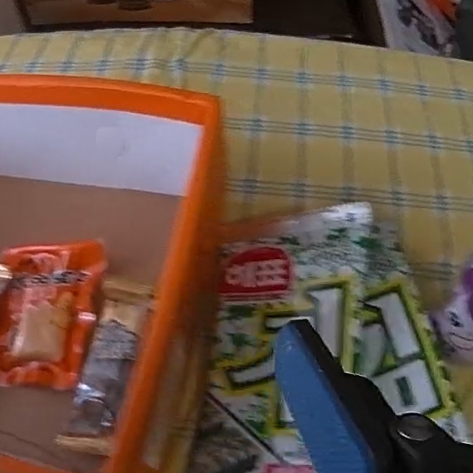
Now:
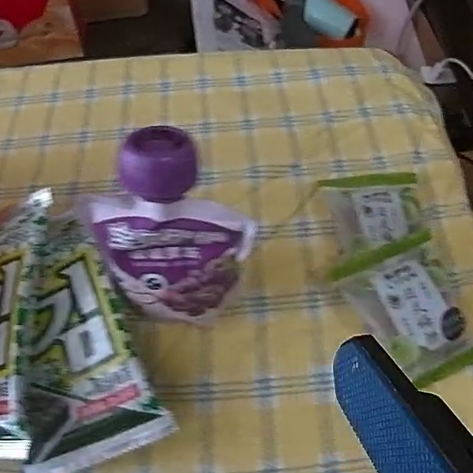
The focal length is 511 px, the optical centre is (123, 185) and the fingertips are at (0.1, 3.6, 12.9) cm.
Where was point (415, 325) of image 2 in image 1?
out of view
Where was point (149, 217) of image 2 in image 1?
out of view
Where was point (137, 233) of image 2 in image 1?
out of view
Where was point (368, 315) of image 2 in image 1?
out of view
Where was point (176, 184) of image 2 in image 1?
out of view
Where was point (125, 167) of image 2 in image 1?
out of view
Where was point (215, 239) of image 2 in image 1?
out of view
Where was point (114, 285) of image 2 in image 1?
[434, 326]
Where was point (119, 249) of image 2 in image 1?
out of view
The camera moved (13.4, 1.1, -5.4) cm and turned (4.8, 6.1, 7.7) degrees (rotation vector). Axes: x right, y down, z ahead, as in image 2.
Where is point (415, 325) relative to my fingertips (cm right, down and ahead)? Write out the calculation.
In image 1: out of view, so can't triangulate
Estimated depth ≈ 21.7 cm
Right of the camera ≈ 14.5 cm
Down from the camera ≈ 7.0 cm
Offset = (right, down, depth) − fingertips = (14.5, 7.0, 21.7) − (0.1, 3.6, 12.9) = (14.4, 3.4, 8.8) cm
Between the fingers? no
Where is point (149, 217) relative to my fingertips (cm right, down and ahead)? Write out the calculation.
In image 1: out of view, so can't triangulate
Estimated depth ≈ 20.8 cm
Right of the camera = (x − centre x) × depth / focal length = (149 − 123) × 20.8 / 511 = 1.1 cm
Down from the camera = (y − centre y) × depth / focal length = (217 − 185) × 20.8 / 511 = 1.3 cm
Offset = (right, down, depth) − fingertips = (1.1, 1.3, 20.8) − (0.1, 3.6, 12.9) = (1.0, -2.3, 7.9) cm
Between the fingers? no
